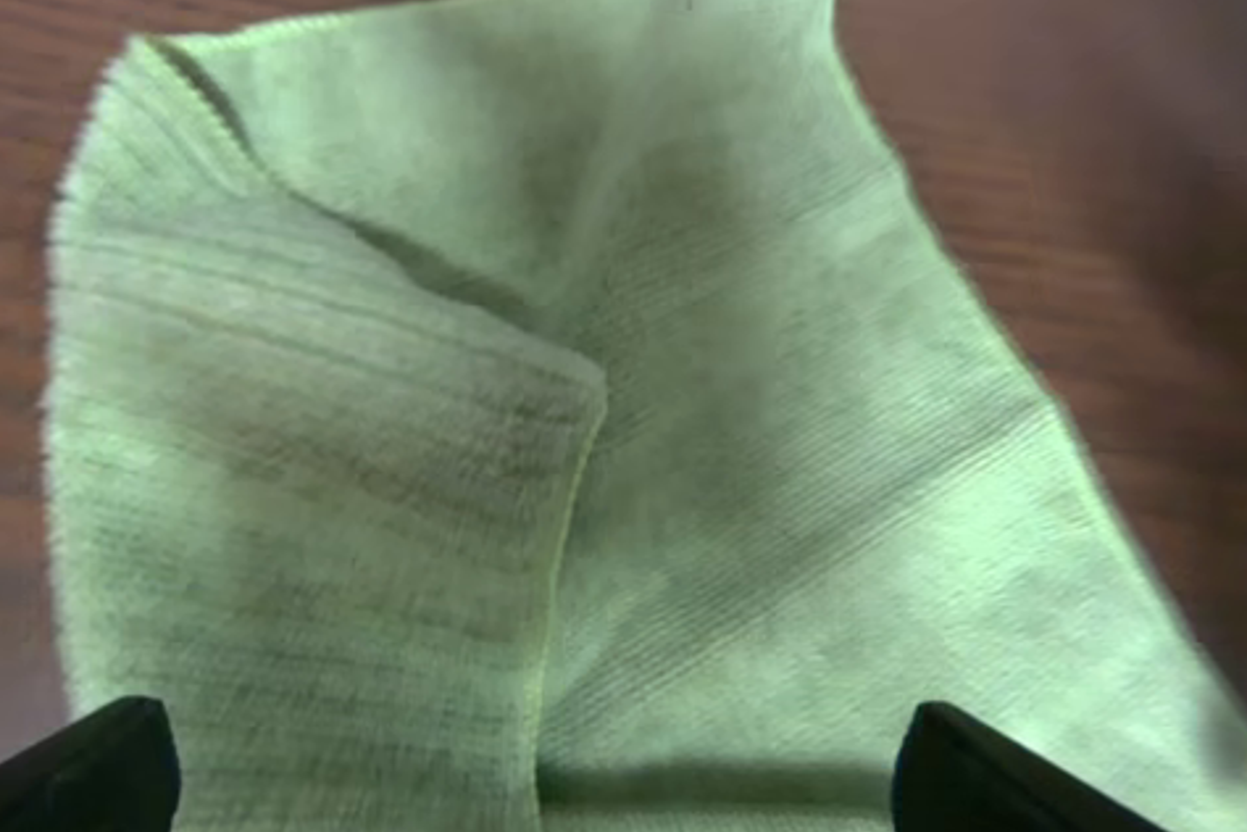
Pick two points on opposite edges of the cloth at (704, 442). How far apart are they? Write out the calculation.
Actual span ≈ 22.9 cm
Opposite edges: (49, 459), (1069, 433)
Span in pixels = √((1069 - 49)² + (459 - 433)²) = 1020 px
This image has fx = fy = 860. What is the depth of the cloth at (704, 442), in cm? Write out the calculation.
Depth = focal length · actual span / span in pixels = 860 · 22.9 / 1020 = 19.3 cm
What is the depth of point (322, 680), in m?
0.163
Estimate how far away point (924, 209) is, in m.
0.213
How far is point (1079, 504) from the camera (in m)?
0.206
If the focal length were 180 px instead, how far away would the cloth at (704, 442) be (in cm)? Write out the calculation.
Depth = focal length · actual span / span in pixels = 180 · 22.9 / 1020 = 4.0 cm
